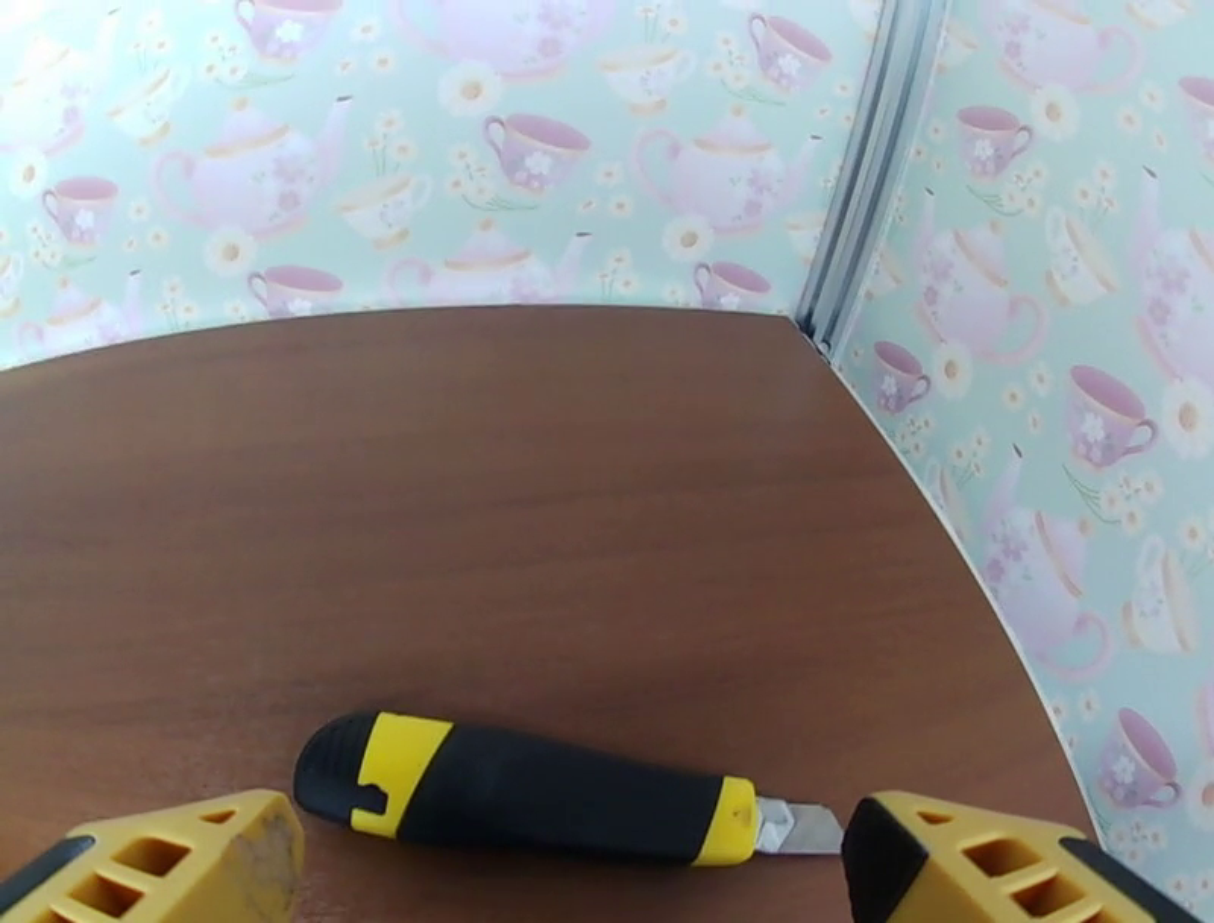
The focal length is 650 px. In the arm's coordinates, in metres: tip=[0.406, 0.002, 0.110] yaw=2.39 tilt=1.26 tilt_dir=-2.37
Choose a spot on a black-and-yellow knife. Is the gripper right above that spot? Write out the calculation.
Black-and-yellow knife: pixel (398, 776)
Spot straight below the gripper: (539, 913)
Offset right in the picture ≈ -0.044 m
Offset up in the picture ≈ 0.035 m
Picture right, in the arm's axes = (cos(yaw), sin(yaw)) = (cos(2.39), sin(2.39)) = (-0.731, 0.683)
Picture up, in the arm's axes = (-sin(yaw), cos(yaw)) = (-0.683, -0.731)
Move = offset right * picture right + offset up * picture up = -0.044 * (-0.731, 0.683) + 0.035 * (-0.683, -0.731) = (0.008, -0.056) m
Target = tip + move = (0.406, 0.002) + (0.008, -0.056) = (0.414, -0.054) m
Length of the move = sqrt(0.008^2 + (-0.056)^2) = 0.057 m
Lined up (within 0.02 m)? 0.057 >= 0.02, so no
